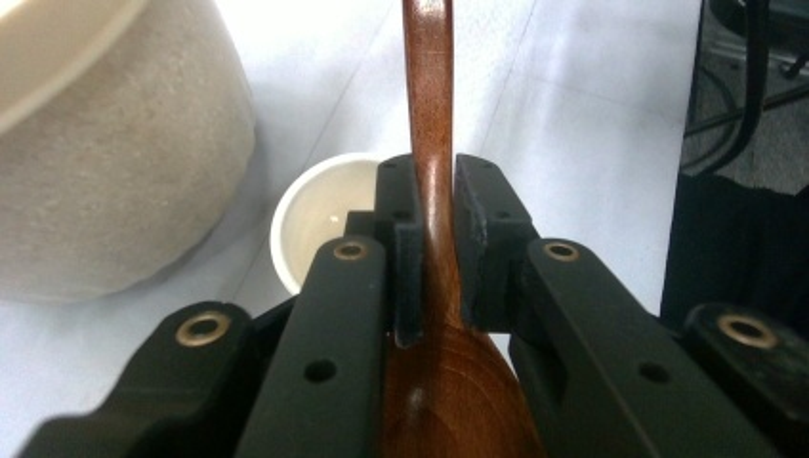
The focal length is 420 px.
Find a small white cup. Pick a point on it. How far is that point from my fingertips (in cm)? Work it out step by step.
Where the fingertips would meet: pixel (422, 211), depth ≈ 10.8 cm
Small white cup: pixel (319, 216), depth ≈ 16.7 cm
Ahead = object depth - fingertip depth = 16.7 - 10.8 = 5.9 cm
Right of the fingertips ≈ -3.9 cm
Down from the fingertips ≈ 0.0 cm
Distance = √(ahead² + right² + down²) = √(5.9² + (-3.9)² + 0.0²) = 7.1 cm
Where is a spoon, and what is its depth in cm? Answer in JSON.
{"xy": [428, 123], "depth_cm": 10.6}
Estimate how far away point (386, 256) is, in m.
0.081
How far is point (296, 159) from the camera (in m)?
0.240
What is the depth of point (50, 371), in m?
0.198
